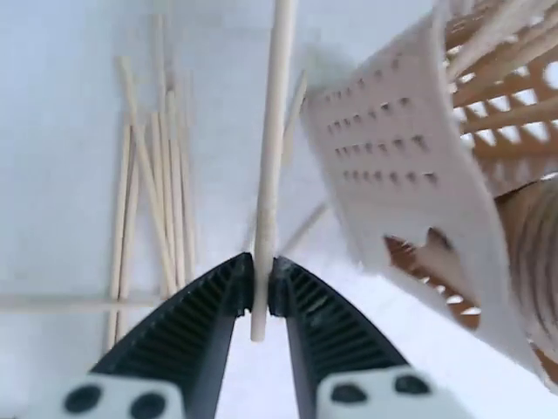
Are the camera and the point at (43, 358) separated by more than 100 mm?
yes

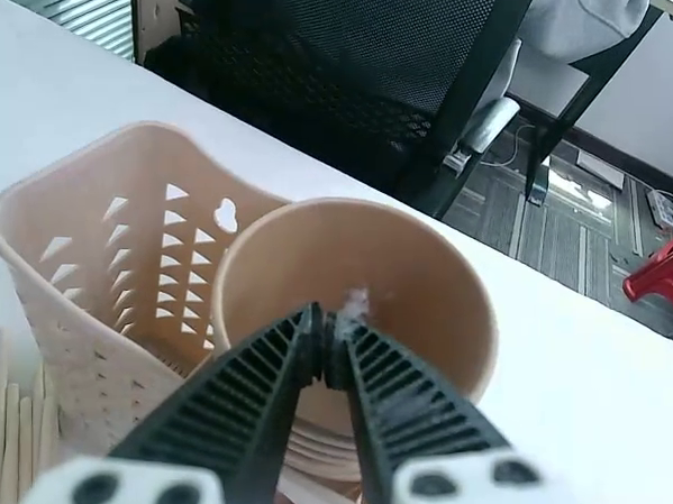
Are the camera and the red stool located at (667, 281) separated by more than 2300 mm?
no

